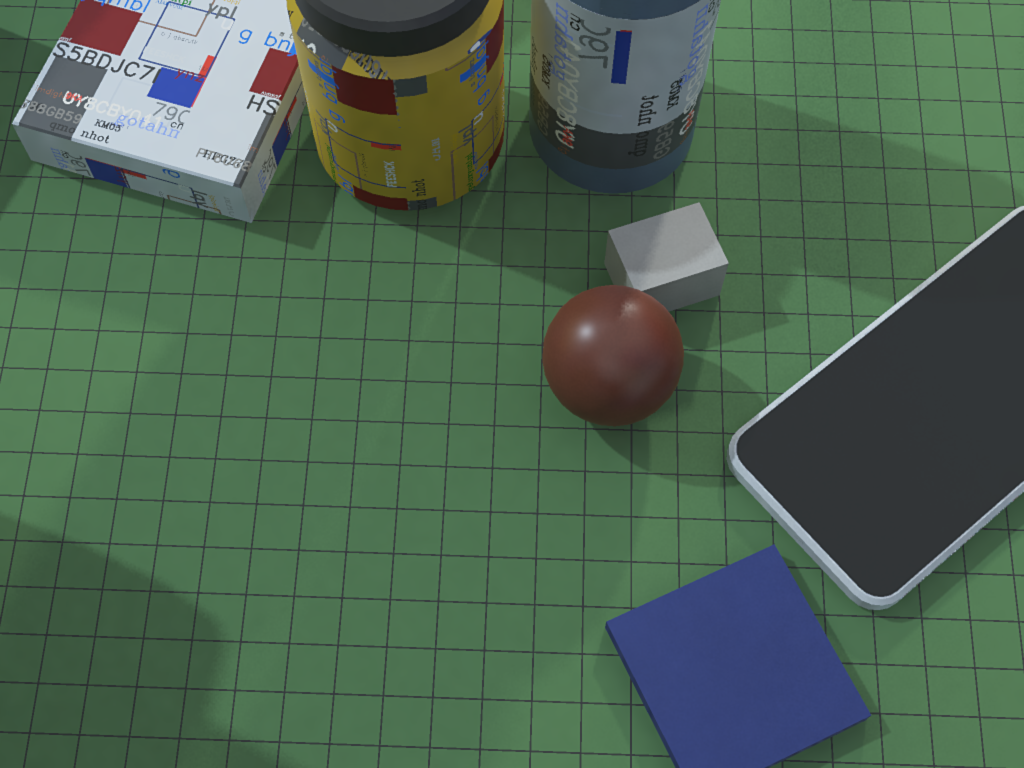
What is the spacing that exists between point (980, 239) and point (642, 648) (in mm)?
178

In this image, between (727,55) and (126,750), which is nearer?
(126,750)

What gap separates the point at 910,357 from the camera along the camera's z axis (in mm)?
458

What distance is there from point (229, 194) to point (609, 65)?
0.132 metres

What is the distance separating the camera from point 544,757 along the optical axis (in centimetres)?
41.4

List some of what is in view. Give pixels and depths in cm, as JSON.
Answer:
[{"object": "tile", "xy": [737, 668], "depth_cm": 41.8}]

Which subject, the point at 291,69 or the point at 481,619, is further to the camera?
the point at 291,69

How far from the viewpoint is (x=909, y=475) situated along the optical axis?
17.36 inches

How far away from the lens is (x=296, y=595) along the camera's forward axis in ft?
1.422

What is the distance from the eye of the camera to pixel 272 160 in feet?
1.603

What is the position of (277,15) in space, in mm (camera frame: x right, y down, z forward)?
(-79, -125, 494)

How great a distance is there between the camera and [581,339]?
425mm

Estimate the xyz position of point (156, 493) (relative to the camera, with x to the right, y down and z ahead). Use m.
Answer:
(-0.109, 0.034, 0.447)

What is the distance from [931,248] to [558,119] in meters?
0.131

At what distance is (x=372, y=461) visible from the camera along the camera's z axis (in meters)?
0.451

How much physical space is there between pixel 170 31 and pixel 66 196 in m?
0.066

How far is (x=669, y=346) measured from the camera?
429mm

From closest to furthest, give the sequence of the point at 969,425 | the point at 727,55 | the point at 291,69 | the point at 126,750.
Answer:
1. the point at 126,750
2. the point at 969,425
3. the point at 291,69
4. the point at 727,55
